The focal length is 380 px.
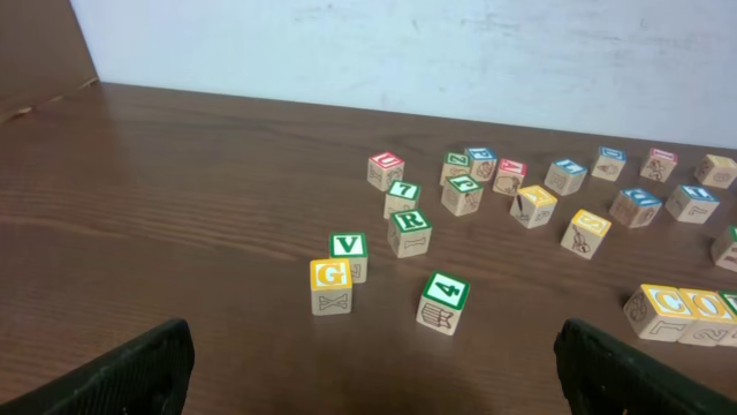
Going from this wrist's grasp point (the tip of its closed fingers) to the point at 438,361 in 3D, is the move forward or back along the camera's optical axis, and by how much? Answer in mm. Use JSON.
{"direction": "forward", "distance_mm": 164}

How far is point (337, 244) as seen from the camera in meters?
0.30

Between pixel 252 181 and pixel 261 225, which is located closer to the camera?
pixel 261 225

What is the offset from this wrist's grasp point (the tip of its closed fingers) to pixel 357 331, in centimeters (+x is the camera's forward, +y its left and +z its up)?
(18.0, 0.9, -5.7)

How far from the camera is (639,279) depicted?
335 mm

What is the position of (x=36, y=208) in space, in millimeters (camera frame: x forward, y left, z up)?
(362, 328, 0)

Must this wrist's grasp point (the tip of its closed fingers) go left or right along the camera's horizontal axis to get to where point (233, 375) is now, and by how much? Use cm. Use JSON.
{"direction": "left", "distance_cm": 8.9}

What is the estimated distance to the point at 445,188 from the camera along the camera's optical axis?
397mm

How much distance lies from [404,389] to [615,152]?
411 mm

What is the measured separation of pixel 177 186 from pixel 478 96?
437 millimetres

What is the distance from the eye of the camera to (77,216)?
0.36 metres

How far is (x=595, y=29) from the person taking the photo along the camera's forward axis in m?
0.50

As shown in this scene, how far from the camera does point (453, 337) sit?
10.89 inches

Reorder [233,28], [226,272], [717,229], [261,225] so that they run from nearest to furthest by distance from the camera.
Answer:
[226,272] < [261,225] < [717,229] < [233,28]

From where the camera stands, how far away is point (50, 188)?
38.8cm

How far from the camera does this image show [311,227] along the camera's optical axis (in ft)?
1.20

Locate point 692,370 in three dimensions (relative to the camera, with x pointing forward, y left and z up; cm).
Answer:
(26.6, -23.0, -11.7)

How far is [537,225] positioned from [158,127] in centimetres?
49.9

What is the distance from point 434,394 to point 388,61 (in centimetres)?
46.6

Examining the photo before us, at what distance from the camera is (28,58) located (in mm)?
515

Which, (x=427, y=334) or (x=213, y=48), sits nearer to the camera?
(x=427, y=334)

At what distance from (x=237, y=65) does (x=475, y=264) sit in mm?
482

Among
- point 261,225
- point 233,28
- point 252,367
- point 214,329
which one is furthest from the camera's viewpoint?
point 233,28

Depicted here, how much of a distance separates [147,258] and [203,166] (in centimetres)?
15.4

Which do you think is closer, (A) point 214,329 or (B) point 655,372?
(B) point 655,372

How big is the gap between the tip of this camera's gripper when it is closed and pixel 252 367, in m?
0.19

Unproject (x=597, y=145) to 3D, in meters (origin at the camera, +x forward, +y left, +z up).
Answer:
(0.550, -0.335, 0.092)
